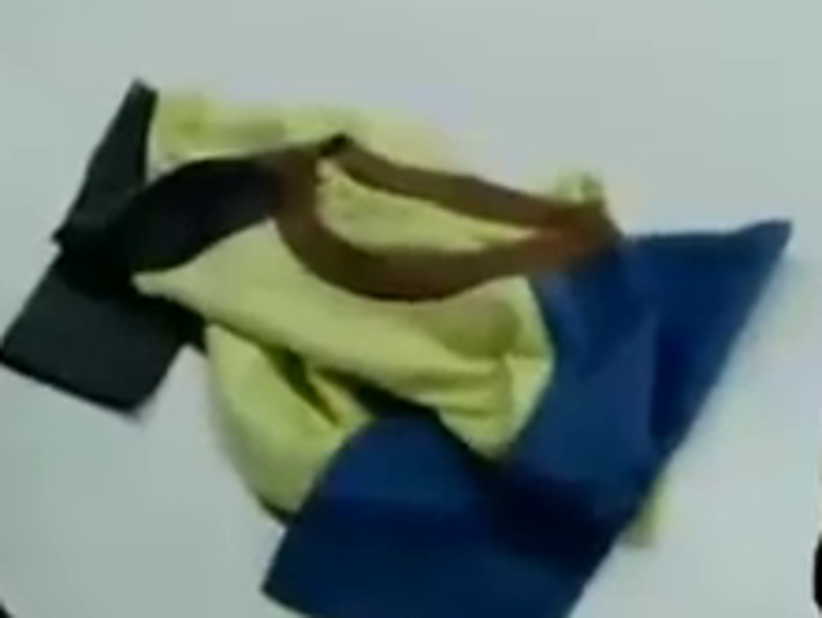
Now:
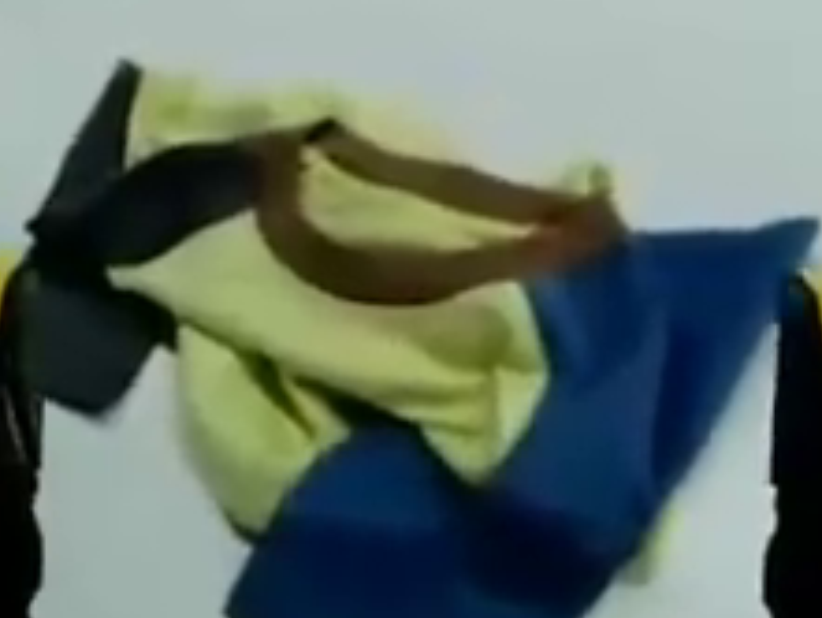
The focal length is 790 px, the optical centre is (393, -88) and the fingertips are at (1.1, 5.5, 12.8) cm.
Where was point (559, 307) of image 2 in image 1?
[562, 300]
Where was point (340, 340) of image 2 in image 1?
[362, 335]
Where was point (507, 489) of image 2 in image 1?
[520, 462]
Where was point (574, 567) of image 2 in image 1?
[582, 531]
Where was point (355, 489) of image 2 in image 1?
[381, 470]
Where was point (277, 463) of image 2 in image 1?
[307, 449]
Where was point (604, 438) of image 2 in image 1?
[606, 415]
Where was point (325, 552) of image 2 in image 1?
[354, 528]
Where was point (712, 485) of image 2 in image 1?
[705, 457]
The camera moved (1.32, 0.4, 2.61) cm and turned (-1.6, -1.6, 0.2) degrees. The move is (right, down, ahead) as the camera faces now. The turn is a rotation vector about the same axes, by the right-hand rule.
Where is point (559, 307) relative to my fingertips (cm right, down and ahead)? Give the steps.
In image 1: (562, 300)
Lens distortion: too large to triangulate
Depth ≈ 21.2 cm
Right of the camera ≈ 5.0 cm
Down from the camera ≈ 11.8 cm
From the fingertips = (right, down, depth) - fingertips = (5.0, 11.8, 21.2) - (1.1, 5.5, 12.8) = (3.9, 6.3, 8.4) cm
Would closing now pinch that exact spot? no
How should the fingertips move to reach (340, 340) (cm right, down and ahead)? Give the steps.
In image 1: (362, 335)
Lens distortion: significant, but it mostly cancels in the depth
With the camera's turn undone = (362, 335) rotated by (1.6, 1.6, -0.2) degrees = (386, 307)
Parallax in x = 386 - 340 = 46 px
Pixels from centre = 386 - 393 = -7 px
Depth = (focal length × move right - pixels from centre × move ahead) / parallax = (790 × 1.32 - (-7) × 2.61) / 46 = (1042.8 - (-18.27)) / 46 = 1061.07 / 46 = 23.1 cm
Right of the camera ≈ -1.7 cm
Down from the camera ≈ 14.0 cm
From the fingertips = (right, down, depth) - fingertips = (-1.7, 14.0, 23.1) - (1.1, 5.5, 12.8) = (-2.8, 8.5, 10.3) cm
Would closing now pinch that exact spot? no
